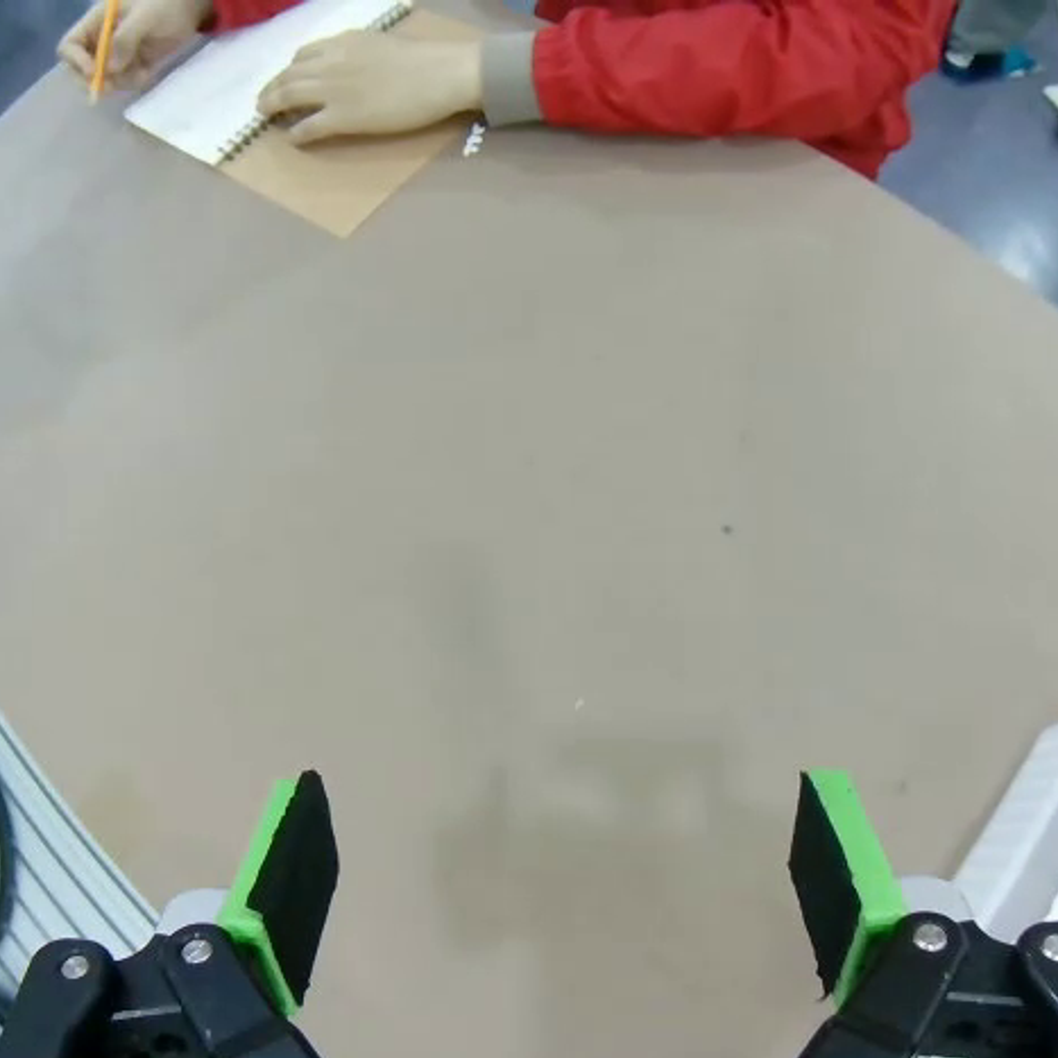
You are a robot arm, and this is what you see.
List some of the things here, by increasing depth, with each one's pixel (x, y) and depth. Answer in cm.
spiral notebook: [205, 107]; 52.1 cm
white paper: [200, 107]; 52.1 cm

